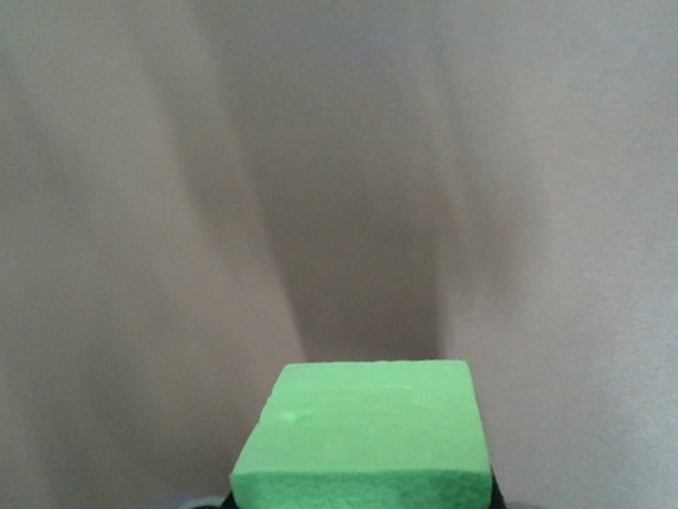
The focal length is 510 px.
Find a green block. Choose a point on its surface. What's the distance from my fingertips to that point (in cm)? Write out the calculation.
Where the fingertips would meet: pixel (374, 490), depth ≈ 16.4 cm
Green block: pixel (363, 482), depth ≈ 11.9 cm
Forward = object depth − fingertip depth = 11.9 − 16.4 = -4.5 cm
Right of the fingertips ≈ 0.0 cm
Down from the fingertips ≈ -1.9 cm
Total distance = √(forward² + right² + down²) = √((-4.5)² + 0.0² + (-1.9)²) = 4.9 cm
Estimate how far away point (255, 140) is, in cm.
21.4
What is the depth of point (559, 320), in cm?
20.4
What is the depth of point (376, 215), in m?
0.21
